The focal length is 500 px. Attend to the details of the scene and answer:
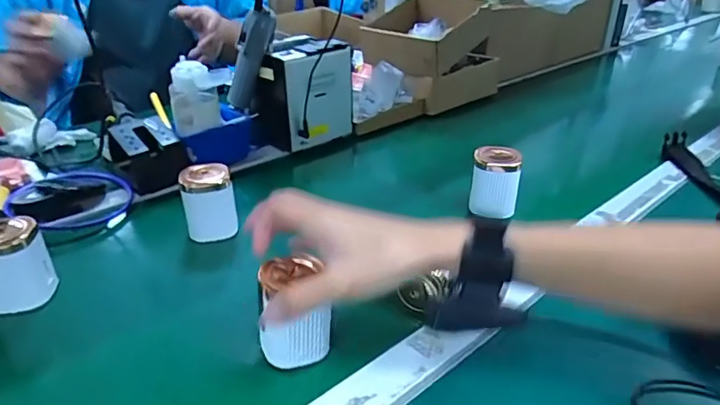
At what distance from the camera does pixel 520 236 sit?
0.327 metres

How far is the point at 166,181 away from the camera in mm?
667

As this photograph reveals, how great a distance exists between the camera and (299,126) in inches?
29.15

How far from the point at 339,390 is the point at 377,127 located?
1.709 feet

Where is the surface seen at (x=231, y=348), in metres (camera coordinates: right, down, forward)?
(-0.130, 0.147, 0.500)

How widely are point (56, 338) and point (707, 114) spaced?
54.35 inches

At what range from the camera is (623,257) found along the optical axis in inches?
13.03

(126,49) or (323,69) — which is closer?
(323,69)

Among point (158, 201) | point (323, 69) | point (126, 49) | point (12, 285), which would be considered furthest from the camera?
point (126, 49)

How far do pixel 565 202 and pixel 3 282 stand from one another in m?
1.183

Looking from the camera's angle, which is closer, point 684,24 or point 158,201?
point 158,201

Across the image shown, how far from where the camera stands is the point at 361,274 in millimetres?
331

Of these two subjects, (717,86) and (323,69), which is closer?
(323,69)

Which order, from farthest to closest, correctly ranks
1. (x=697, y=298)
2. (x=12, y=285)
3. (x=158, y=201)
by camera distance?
(x=158, y=201) → (x=12, y=285) → (x=697, y=298)

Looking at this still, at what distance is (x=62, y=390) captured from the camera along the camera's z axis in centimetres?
46.8

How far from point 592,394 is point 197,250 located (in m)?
0.410

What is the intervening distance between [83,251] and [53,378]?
0.145 m

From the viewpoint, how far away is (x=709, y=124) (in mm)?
1214

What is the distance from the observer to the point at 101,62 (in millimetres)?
1045

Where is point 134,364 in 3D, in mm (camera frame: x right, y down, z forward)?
(-224, 160, 494)

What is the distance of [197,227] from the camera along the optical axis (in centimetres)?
56.3

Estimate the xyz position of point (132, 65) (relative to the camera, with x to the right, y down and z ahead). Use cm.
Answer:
(-48.6, -29.3, 106.4)

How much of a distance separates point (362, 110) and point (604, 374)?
59.4 cm
